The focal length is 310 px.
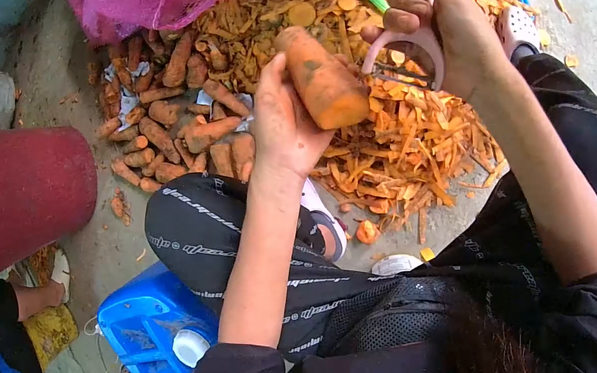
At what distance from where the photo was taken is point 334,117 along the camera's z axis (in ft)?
0.888

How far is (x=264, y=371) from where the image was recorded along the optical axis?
278 mm

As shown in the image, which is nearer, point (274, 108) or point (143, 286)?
point (274, 108)

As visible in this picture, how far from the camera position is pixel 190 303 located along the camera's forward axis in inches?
17.81

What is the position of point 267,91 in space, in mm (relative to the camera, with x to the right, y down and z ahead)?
(-28, -86, 269)

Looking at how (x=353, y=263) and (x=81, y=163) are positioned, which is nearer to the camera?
(x=353, y=263)

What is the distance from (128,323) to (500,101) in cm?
64.1

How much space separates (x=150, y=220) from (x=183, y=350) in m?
0.258

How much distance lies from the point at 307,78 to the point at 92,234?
0.998 metres

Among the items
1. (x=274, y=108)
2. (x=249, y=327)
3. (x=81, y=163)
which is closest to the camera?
(x=274, y=108)

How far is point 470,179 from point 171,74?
73.2 centimetres

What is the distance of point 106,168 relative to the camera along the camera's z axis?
843 millimetres

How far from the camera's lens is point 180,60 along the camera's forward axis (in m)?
0.650

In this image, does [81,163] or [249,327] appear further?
[81,163]

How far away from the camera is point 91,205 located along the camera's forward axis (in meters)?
0.862

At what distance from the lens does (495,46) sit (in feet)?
0.561

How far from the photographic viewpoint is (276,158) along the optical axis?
274 millimetres

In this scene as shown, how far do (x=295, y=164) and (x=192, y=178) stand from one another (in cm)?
13.8

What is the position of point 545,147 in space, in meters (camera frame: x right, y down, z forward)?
(0.186, -0.038, 0.180)

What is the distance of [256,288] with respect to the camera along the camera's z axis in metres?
0.295

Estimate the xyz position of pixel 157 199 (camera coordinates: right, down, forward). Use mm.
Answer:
(-160, 11, 324)

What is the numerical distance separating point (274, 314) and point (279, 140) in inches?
7.14

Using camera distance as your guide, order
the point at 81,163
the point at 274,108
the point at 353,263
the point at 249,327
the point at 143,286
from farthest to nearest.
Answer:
the point at 81,163
the point at 353,263
the point at 143,286
the point at 249,327
the point at 274,108
